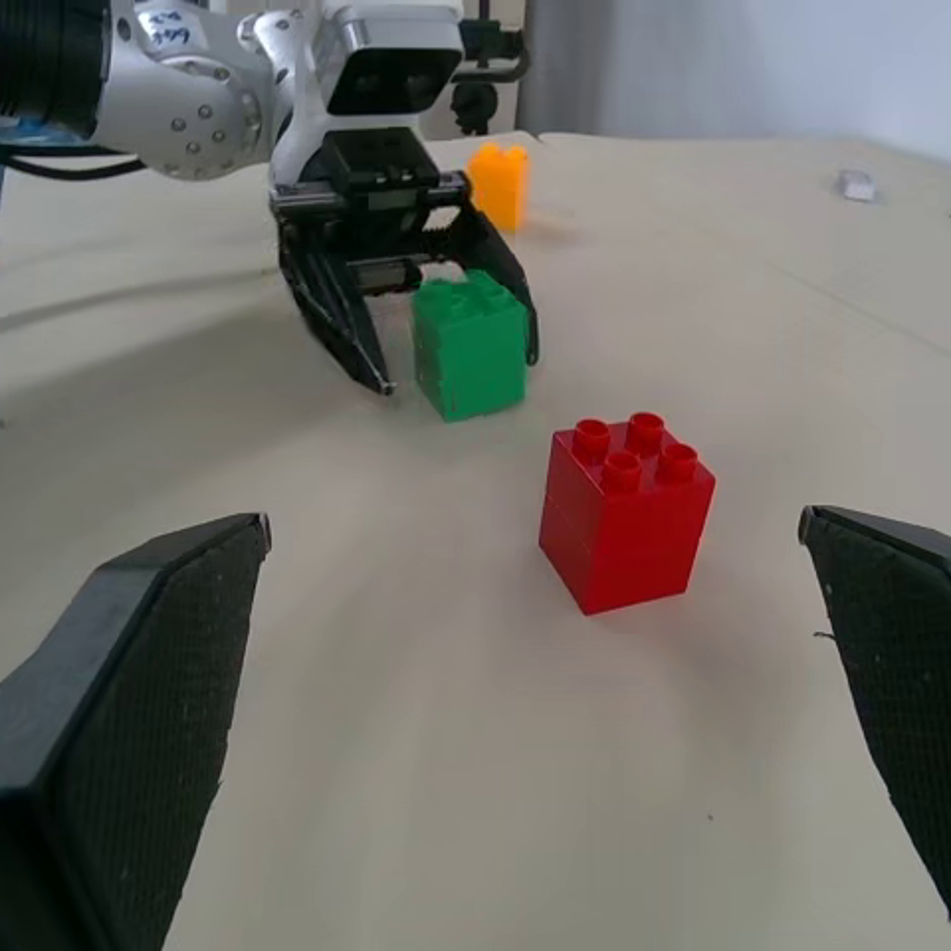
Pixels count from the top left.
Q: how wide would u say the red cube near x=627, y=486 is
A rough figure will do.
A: The real-world width of the red cube near x=627, y=486 is close to 0.04 m.
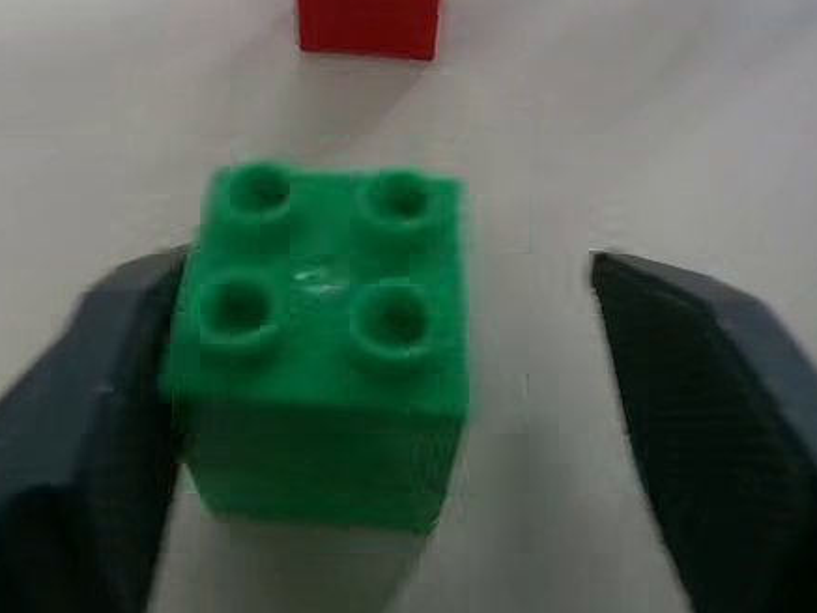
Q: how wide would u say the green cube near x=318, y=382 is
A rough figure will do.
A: The real-world width of the green cube near x=318, y=382 is close to 0.03 m.
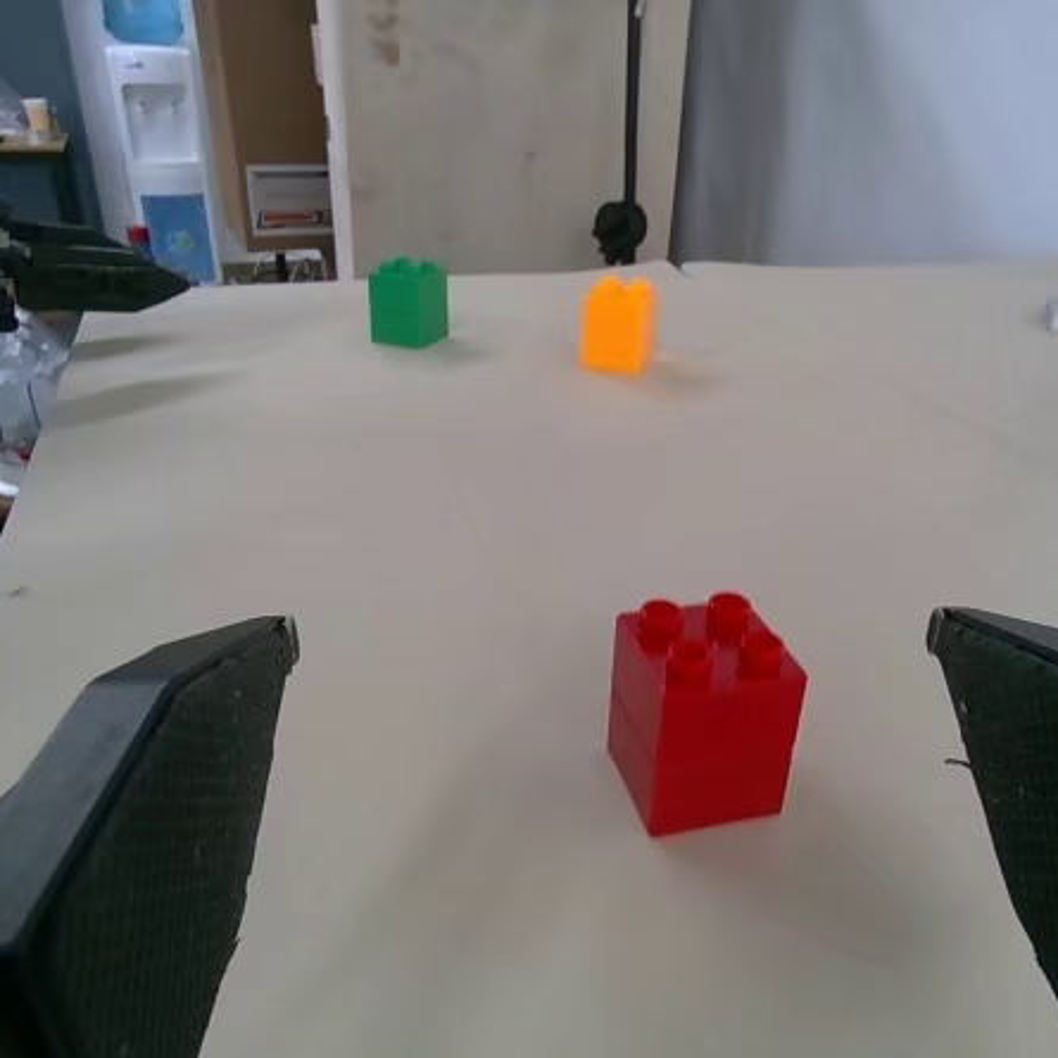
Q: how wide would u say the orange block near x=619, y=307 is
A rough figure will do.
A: The real-world width of the orange block near x=619, y=307 is close to 0.04 m.
